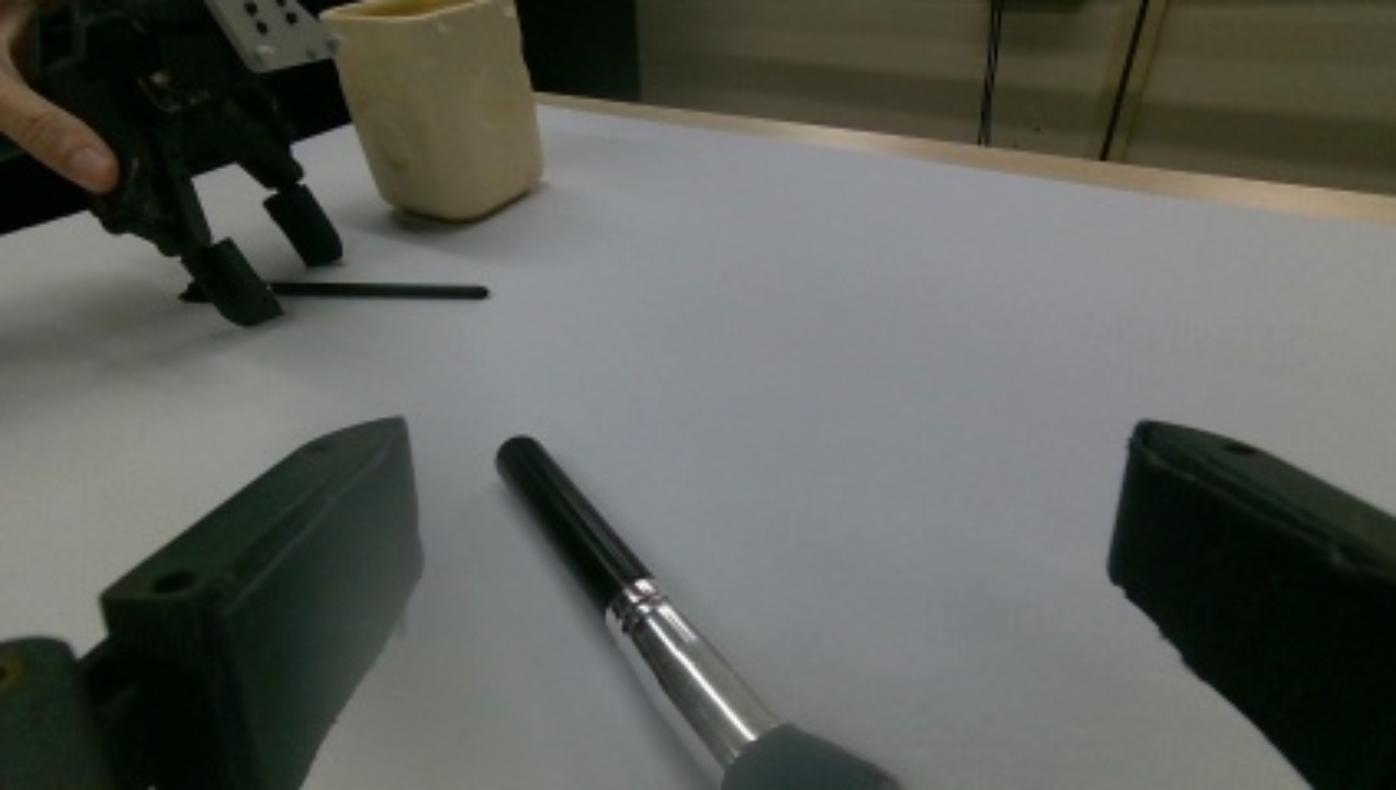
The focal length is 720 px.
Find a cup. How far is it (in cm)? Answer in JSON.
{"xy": [429, 54], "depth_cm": 35.3}
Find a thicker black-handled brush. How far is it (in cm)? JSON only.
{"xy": [752, 748], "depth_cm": 13.7}
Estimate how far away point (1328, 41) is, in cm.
109.4
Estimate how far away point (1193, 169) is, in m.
1.28
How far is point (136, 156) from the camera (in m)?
0.28
